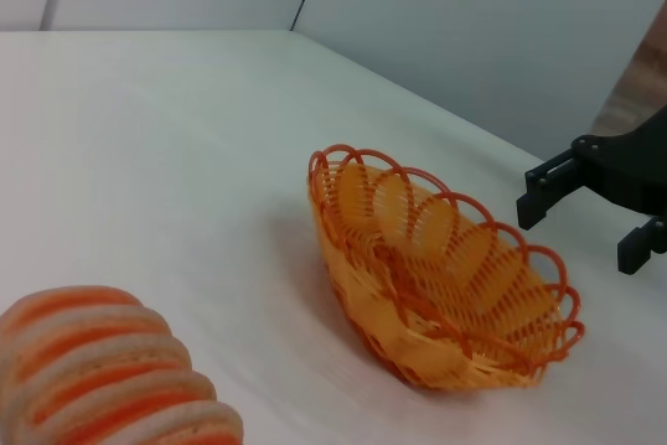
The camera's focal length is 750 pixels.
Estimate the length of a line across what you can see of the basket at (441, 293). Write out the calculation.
Physical size ~ 12.6 cm
Edge pixels: (313, 208), (551, 363)
Size in the image = sqrt((551 - 313)**2 + (363 - 208)**2) = 284 px
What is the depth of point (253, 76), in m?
0.68
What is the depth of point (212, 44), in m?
0.72
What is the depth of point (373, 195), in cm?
43.2
